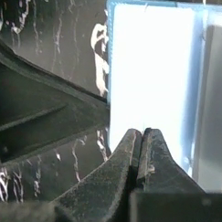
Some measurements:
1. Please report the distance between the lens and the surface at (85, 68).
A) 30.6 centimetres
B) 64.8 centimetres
A
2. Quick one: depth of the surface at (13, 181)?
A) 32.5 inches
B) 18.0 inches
B
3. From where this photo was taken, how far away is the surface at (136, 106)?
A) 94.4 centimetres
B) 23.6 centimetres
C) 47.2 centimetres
B
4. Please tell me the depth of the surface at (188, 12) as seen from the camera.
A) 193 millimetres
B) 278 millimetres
A
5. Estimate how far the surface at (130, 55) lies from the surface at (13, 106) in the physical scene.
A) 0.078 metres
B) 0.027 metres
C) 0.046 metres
A
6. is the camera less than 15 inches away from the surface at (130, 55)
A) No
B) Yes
B
